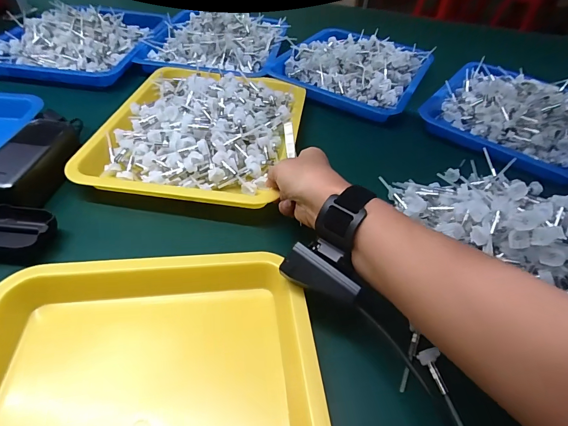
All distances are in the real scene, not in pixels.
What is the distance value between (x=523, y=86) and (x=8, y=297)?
732 millimetres

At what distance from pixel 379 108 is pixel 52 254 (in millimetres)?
514

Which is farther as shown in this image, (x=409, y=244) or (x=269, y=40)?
(x=269, y=40)

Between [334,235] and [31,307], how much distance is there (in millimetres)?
263

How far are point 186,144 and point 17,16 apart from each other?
0.544 metres

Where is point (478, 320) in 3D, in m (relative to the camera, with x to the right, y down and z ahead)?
(0.117, 0.065, 0.209)

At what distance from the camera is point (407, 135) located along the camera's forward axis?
613mm

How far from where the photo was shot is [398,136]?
2.051 feet

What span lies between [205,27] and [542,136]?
2.084 ft

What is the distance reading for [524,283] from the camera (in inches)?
8.08

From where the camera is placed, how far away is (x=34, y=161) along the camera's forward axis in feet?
1.262

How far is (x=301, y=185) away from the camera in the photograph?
0.309 metres

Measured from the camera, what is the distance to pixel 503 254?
1.164 feet

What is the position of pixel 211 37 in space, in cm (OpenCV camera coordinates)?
(-14.2, -34.3, 67.4)

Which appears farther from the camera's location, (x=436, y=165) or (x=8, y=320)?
(x=436, y=165)

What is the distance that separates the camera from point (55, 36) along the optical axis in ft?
2.059

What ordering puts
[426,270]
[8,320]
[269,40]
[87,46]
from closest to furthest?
1. [426,270]
2. [8,320]
3. [87,46]
4. [269,40]

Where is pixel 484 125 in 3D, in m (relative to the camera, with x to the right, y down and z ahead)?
(0.324, -0.142, 0.557)

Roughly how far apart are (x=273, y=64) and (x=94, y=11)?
0.372 meters

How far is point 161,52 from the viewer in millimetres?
670

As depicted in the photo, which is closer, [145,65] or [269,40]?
[145,65]

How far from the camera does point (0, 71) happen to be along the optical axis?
23.37 inches

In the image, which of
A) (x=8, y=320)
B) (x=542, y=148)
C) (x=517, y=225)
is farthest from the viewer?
(x=542, y=148)
